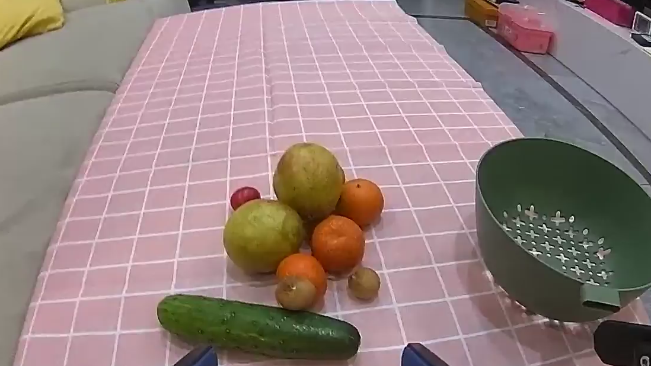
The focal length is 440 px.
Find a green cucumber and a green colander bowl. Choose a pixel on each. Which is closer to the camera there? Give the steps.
Green cucumber: at (258, 328), depth ≈ 31.0 cm
Green colander bowl: at (571, 238), depth ≈ 40.8 cm
Depths: 31.0 < 40.8
Closer: green cucumber
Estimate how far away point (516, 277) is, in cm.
31.6
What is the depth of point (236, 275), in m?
0.387
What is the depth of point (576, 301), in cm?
28.1
